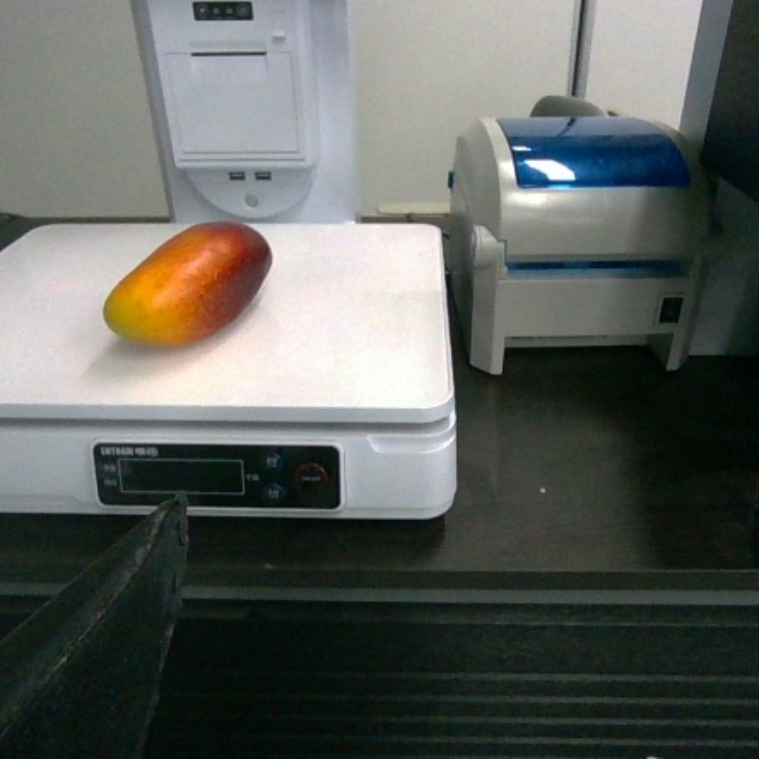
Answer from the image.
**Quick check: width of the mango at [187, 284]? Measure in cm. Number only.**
5.9

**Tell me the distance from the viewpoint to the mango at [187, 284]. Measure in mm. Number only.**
389

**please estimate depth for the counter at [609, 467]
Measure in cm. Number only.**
45.4

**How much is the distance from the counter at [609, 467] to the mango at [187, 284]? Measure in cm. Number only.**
28.9

